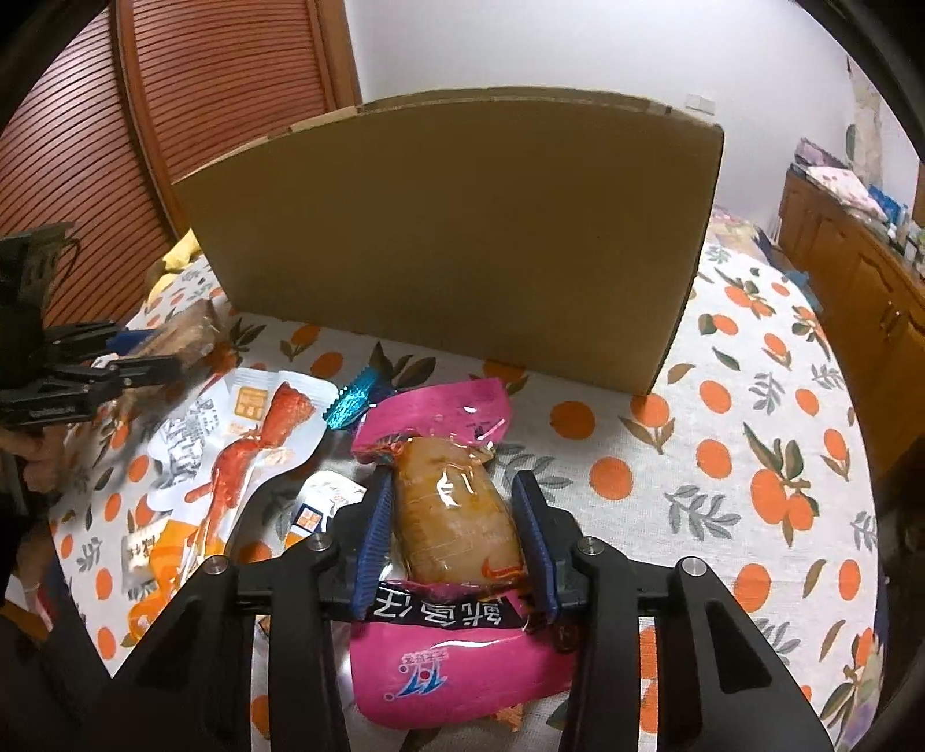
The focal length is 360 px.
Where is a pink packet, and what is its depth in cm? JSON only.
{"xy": [470, 413], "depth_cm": 12.8}
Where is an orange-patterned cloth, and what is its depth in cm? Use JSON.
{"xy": [740, 465], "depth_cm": 12.0}
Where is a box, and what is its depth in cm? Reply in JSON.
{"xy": [531, 228], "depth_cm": 11.4}
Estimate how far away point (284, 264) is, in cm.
18.3
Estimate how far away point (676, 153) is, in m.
0.072
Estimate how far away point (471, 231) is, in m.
0.125
